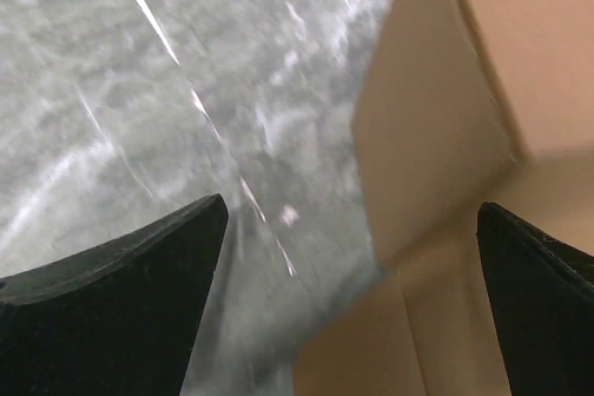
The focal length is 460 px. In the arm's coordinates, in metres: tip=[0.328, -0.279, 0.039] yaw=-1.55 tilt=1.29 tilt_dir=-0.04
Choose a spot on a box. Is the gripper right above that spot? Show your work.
Box: pixel (555, 65)
Spot straight below the gripper: (337, 229)
Gap right in the image ≈ 0.025 m
Gap up in the image ≈ 0.007 m
Image right, in the arm's axes = (cos(yaw), sin(yaw)) = (cos(-1.55), sin(-1.55)) = (0.021, -1.000)
Image up, in the arm's axes = (-sin(yaw), cos(yaw)) = (1.000, 0.021)
Move = gap right · image right + gap up · image up = 0.025 · (0.021, -1.000) + 0.007 · (1.000, 0.021) = (0.008, -0.025) m
New position = tip + move = (0.328, -0.279) + (0.008, -0.025) = (0.336, -0.304) m
Length of the move = √(0.008² + (-0.025)²) = 0.026 m
Lined up (within 0.02 m)? 0.026 ≥ 0.02, so no
